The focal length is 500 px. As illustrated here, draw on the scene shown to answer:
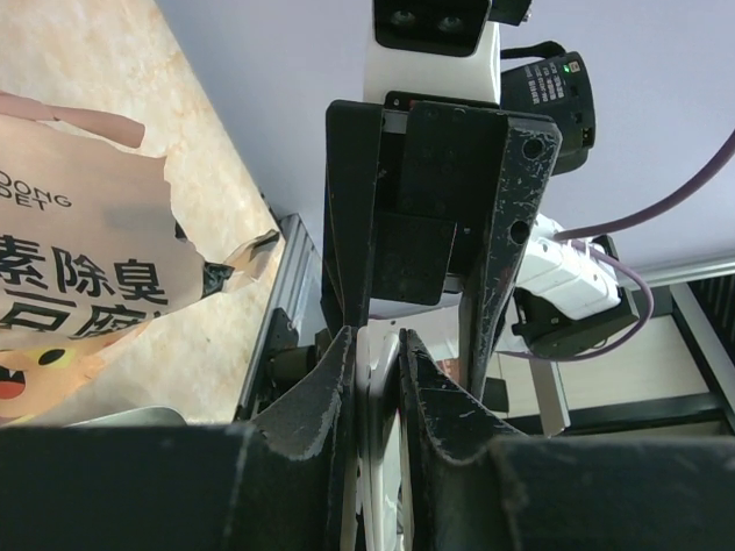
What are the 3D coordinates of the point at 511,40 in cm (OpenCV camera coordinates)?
(19.2, -31.5, 66.4)

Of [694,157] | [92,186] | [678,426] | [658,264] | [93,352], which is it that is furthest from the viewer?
[678,426]

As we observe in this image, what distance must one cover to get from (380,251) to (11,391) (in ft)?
0.636

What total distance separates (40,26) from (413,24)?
397 mm

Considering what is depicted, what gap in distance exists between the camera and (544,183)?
7.82 inches

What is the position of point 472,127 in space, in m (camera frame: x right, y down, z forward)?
(0.043, -0.061, 0.204)

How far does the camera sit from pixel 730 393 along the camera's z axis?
3.859 metres

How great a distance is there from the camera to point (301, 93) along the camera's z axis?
74.8 cm

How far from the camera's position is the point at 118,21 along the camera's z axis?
52.6 centimetres

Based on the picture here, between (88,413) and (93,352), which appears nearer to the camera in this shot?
(93,352)

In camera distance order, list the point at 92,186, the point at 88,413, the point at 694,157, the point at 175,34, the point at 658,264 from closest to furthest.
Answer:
the point at 92,186 → the point at 88,413 → the point at 175,34 → the point at 694,157 → the point at 658,264

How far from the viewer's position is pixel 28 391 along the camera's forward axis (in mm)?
253

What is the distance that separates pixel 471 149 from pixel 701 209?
78.8 cm

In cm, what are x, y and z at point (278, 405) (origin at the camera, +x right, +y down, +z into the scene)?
(-1.6, 2.3, 9.0)

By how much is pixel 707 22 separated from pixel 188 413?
774mm

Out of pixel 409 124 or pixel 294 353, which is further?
pixel 294 353

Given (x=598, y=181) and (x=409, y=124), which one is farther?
(x=598, y=181)

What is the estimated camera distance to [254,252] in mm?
305

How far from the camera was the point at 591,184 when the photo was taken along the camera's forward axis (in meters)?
0.795

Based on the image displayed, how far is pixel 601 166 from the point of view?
77.1 centimetres

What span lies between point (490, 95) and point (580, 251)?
28.0 cm

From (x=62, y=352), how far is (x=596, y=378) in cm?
453.1

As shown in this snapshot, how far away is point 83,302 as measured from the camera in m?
0.193
